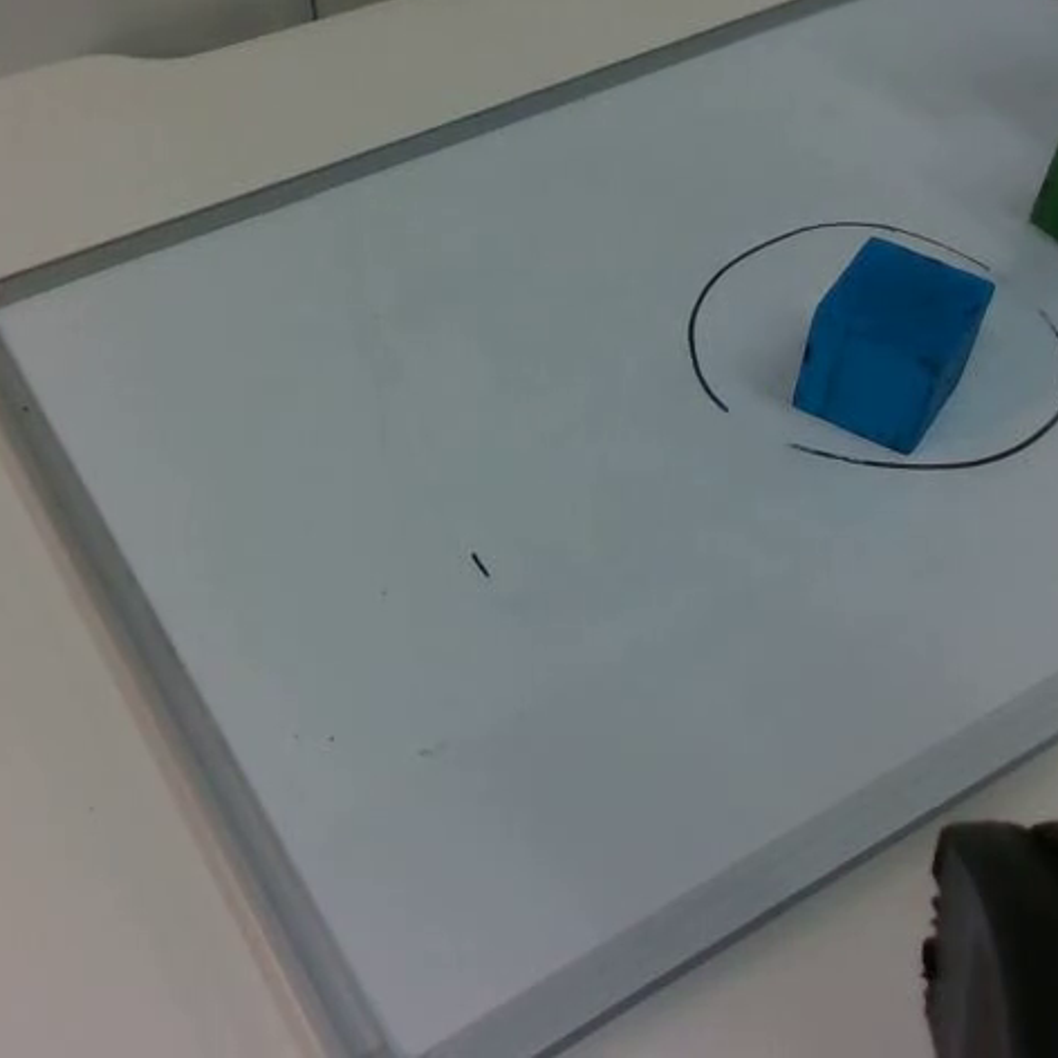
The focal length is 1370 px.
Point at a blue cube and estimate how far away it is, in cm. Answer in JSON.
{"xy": [897, 323], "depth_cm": 48.5}
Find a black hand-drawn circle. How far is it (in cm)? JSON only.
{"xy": [823, 227], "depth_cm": 60.3}
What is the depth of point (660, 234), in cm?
60.1
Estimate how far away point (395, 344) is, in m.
0.560
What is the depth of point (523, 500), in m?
0.504
